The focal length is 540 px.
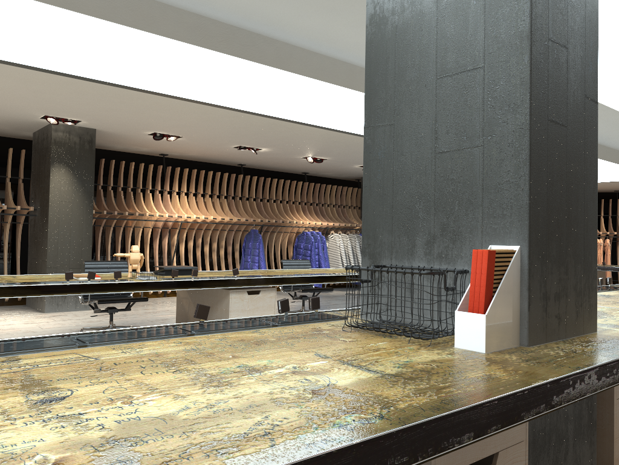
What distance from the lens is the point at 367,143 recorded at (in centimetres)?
271

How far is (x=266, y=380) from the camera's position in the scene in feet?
4.81

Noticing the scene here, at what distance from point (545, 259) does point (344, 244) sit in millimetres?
10162

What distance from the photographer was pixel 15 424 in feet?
3.56

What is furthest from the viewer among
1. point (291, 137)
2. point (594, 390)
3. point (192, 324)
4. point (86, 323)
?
point (291, 137)

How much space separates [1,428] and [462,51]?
211 centimetres

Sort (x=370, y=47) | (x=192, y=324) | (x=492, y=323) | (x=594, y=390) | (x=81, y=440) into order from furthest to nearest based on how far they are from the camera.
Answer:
(x=370, y=47)
(x=192, y=324)
(x=492, y=323)
(x=594, y=390)
(x=81, y=440)

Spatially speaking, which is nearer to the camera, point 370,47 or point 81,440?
point 81,440

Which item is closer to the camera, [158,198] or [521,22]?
[521,22]

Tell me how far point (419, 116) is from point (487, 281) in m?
0.89

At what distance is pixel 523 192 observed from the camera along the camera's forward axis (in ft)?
6.78

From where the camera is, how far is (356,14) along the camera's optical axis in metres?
3.87

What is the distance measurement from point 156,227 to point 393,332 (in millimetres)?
8616

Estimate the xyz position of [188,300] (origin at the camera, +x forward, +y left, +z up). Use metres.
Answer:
(5.87, 1.32, -0.84)

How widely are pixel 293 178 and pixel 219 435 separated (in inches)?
570

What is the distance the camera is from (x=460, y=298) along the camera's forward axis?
2170mm

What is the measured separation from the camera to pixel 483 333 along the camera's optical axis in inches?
75.2

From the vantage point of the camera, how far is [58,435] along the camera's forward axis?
1028 millimetres

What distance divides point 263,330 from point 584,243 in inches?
57.3

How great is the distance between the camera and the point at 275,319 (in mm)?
2502

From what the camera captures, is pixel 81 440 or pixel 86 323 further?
pixel 86 323

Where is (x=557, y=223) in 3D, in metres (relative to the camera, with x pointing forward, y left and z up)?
(2.20, -1.01, 0.00)

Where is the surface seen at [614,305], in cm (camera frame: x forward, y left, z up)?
(358, -204, -55)
